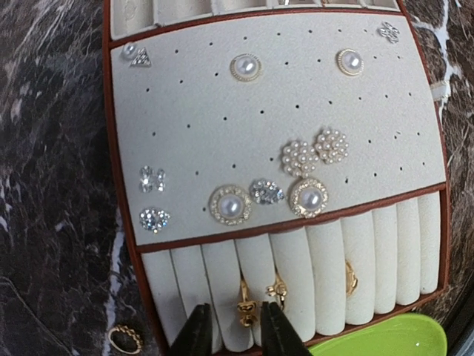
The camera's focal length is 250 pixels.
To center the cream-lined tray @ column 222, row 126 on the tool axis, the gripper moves 6 mm left and 66 mm up.
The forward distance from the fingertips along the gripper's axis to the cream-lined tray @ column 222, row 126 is 33 mm.
